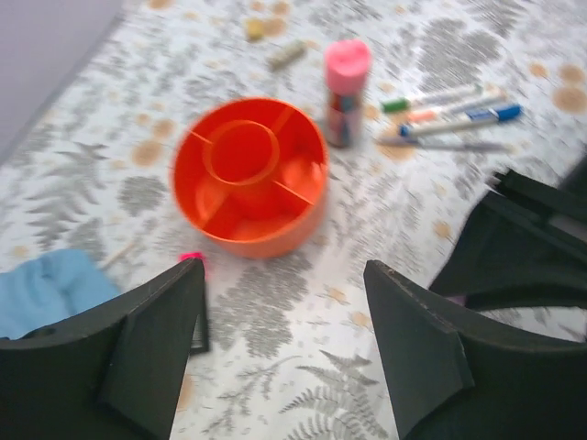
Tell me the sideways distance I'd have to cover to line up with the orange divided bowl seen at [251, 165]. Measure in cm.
I'd say 3.5 centimetres left.

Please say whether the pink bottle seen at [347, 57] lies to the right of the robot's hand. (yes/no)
yes

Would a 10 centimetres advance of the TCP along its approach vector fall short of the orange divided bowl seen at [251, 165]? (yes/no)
yes

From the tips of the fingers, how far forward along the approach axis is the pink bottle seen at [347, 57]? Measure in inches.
9.6 inches from the fingertips.

